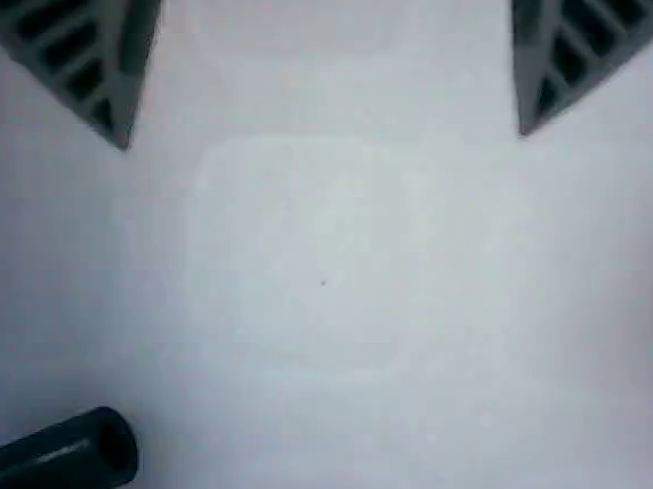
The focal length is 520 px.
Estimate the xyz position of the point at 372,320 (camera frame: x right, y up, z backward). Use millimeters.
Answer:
(21, -35, -236)

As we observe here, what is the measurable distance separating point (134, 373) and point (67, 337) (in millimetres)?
31

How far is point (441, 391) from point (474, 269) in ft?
0.190

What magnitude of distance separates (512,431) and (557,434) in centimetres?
2.3

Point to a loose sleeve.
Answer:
(61, 462)

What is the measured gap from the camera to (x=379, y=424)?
0.237 meters

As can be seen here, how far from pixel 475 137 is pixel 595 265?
0.085 m

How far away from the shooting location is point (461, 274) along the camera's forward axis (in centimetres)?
24.2

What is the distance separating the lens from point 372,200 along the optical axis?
0.773ft

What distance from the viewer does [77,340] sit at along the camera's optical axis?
0.218m

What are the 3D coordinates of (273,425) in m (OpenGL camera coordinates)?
(-0.023, -0.079, -0.230)

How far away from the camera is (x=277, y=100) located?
22.9 centimetres

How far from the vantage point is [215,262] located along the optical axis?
0.226 meters

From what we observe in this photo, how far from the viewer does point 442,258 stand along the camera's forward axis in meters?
0.241

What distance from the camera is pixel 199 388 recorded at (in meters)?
0.226
